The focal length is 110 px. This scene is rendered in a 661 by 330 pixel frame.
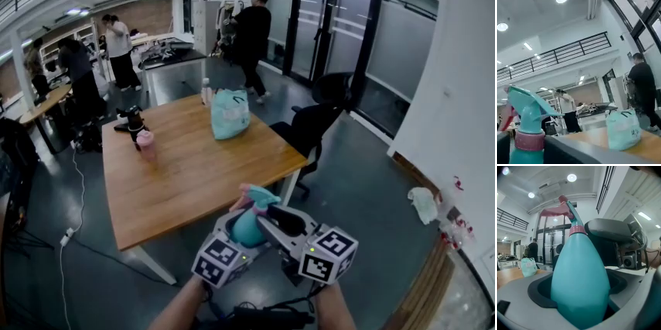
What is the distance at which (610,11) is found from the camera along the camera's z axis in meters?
4.03

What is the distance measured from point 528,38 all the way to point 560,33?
4.824ft

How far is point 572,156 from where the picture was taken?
0.219 ft

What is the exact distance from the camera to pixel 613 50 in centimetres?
470.8

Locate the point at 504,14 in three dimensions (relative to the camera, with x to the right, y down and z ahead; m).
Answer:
(-2.446, -2.509, 3.046)

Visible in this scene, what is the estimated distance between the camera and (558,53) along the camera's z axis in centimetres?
497.1

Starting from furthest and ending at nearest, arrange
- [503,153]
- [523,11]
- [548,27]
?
[548,27], [523,11], [503,153]

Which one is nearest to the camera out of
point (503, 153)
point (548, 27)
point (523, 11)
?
point (503, 153)

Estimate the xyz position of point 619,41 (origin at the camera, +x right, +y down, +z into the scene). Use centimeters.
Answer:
(154.3, -142.9, 432.0)

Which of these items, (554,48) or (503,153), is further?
(554,48)

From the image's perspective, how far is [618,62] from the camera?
16.093 feet

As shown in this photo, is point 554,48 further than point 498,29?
Yes

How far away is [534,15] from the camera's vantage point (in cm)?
381.0

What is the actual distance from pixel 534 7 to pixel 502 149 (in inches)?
183.09

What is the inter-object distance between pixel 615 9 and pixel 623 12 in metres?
0.35

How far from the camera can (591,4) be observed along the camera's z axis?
4.22m

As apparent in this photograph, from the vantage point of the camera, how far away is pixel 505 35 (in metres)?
3.92

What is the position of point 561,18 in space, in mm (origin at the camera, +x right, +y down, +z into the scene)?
(-571, -2772, 4626)

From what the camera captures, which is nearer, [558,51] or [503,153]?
[503,153]

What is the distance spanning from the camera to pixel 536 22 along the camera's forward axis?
4.17m

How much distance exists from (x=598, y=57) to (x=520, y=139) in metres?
4.85

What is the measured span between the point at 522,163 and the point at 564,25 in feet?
18.40

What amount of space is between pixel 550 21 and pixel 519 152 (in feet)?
17.27
